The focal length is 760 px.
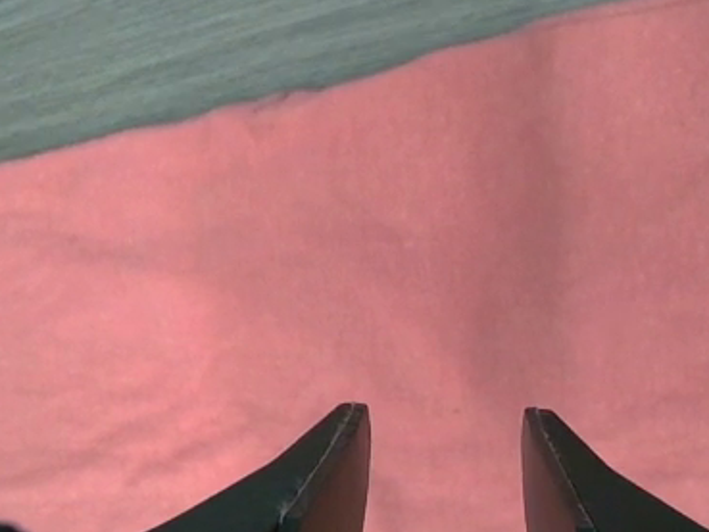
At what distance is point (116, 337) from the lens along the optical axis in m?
0.28

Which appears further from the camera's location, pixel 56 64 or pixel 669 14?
pixel 56 64

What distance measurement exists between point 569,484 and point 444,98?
154 millimetres

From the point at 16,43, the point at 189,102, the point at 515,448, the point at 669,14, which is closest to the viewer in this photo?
the point at 669,14

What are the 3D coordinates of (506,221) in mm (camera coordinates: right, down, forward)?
(45, -13, 222)

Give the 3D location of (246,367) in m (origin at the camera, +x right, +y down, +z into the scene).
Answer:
(-0.036, 0.035, 0.260)

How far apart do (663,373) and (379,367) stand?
0.289 feet

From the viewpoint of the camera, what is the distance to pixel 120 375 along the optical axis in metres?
0.28

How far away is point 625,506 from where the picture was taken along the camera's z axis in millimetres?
87

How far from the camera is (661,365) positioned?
207mm

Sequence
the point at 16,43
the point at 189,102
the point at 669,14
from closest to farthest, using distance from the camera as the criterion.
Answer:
the point at 669,14
the point at 189,102
the point at 16,43

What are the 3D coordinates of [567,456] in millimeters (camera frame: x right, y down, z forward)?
(31, 28, 106)

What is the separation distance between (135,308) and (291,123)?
0.287 feet

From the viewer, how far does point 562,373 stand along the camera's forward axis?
0.718ft

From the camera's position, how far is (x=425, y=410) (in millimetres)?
236

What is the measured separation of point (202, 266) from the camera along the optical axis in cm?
26.4

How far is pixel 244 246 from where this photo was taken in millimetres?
257

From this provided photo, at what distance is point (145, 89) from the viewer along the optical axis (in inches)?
10.51

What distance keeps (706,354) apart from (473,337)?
69 millimetres

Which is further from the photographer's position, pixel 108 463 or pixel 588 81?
pixel 108 463

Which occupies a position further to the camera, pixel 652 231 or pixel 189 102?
pixel 189 102

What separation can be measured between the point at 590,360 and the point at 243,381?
4.62 inches

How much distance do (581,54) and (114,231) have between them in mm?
167
